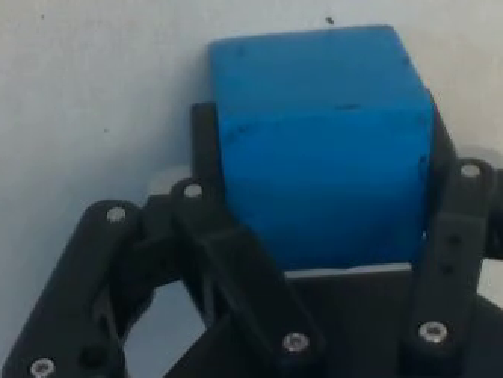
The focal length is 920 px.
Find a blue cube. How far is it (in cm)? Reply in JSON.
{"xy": [322, 141], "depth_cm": 19.5}
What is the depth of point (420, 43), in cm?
25.5
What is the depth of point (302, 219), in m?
0.205
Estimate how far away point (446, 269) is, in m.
0.150
